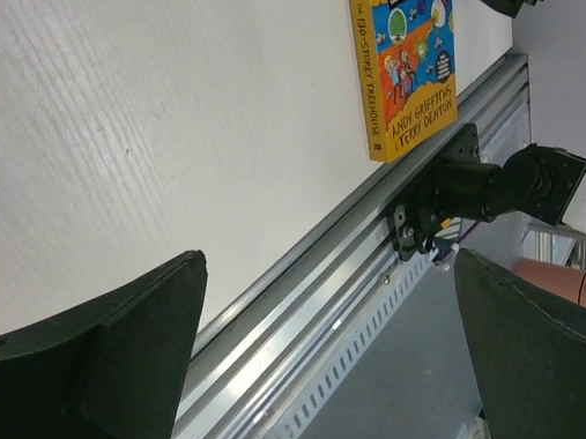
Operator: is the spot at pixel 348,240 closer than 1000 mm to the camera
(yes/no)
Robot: yes
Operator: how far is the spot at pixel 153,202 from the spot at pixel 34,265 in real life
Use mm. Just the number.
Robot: 66
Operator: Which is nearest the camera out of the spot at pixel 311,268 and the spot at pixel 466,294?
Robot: spot at pixel 466,294
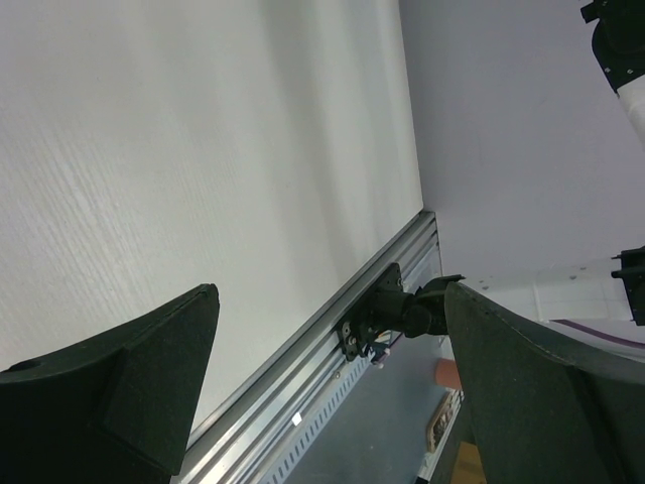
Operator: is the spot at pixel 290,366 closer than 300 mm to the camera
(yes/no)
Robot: no
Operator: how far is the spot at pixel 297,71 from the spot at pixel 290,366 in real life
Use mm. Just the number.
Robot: 358
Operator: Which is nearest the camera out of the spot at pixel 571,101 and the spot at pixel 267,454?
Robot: spot at pixel 267,454
